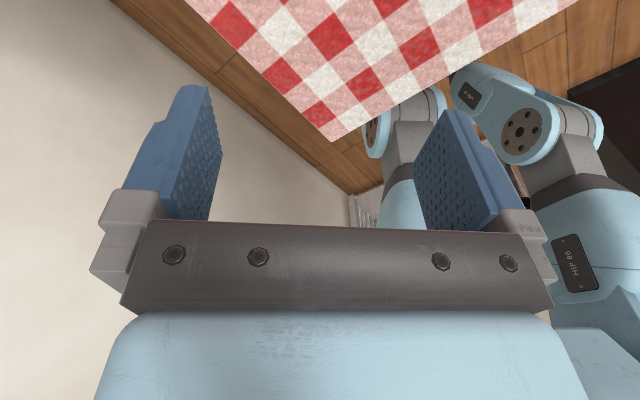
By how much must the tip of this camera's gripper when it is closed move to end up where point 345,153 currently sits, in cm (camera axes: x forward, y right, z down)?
(126.9, 12.3, -19.9)

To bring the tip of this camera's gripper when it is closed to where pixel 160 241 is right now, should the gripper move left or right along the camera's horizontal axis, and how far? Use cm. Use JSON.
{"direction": "left", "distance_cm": 3.7}

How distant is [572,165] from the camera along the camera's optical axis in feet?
1.591

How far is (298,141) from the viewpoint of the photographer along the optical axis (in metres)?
1.323

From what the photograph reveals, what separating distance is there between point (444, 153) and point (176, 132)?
10.0 cm

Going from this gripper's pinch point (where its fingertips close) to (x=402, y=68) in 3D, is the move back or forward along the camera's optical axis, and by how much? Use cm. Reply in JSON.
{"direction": "forward", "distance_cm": 10.6}

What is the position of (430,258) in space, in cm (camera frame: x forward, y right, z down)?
(6.8, 2.7, 1.4)

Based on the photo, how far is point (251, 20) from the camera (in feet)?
0.659

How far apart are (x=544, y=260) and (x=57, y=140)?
0.820 meters

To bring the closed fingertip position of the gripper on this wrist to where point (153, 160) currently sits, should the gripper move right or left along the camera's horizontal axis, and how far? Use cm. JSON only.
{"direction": "left", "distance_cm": 5.1}

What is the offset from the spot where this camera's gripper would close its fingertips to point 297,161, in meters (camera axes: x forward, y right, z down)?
(1.234, -0.110, -0.155)

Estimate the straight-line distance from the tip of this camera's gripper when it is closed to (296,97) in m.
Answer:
0.142

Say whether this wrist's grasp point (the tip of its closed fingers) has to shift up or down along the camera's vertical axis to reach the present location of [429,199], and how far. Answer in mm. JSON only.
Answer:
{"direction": "down", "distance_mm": 30}

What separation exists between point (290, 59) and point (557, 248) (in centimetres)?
50.8

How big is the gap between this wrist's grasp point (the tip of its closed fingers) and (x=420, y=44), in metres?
0.147

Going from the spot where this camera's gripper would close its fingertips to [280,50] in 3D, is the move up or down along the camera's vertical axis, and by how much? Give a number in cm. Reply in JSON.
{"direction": "up", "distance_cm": 8.5}

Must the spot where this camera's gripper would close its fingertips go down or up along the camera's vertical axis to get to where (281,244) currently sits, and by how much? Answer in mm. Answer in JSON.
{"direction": "down", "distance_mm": 40}

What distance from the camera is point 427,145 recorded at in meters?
0.131

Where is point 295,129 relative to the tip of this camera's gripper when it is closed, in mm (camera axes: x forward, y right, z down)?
(1135, -111, -284)

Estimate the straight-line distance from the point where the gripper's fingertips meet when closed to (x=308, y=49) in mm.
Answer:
125
